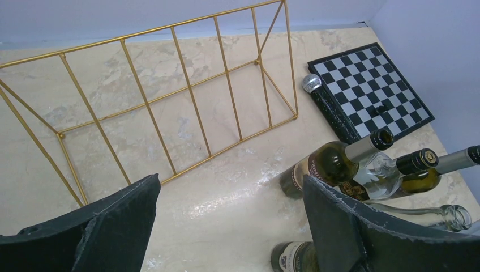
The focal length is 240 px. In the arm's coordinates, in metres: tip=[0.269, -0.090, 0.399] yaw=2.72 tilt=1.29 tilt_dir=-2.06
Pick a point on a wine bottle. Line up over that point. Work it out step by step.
Wine bottle: at (330, 164)
Where the gripper would land: (195, 229)
Error right in the image ≈ 0.199 m
Error up in the image ≈ 0.089 m
Image right, in the arm's axes = (cos(yaw), sin(yaw)) = (cos(2.72), sin(2.72)) = (-0.912, 0.409)
Image up, in the arm's axes = (-sin(yaw), cos(yaw)) = (-0.409, -0.912)
Move = error right × image right + error up × image up = 0.199 × (-0.912, 0.409) + 0.089 × (-0.409, -0.912) = (-0.218, 0.000) m
Target = tip + move = (0.269, -0.090) + (-0.218, 0.000) = (0.051, -0.090) m
Length of the move = √((-0.218)² + 0.000²) = 0.218 m
Already lined up (within 0.02 m)? 0.218 ≥ 0.02, so no
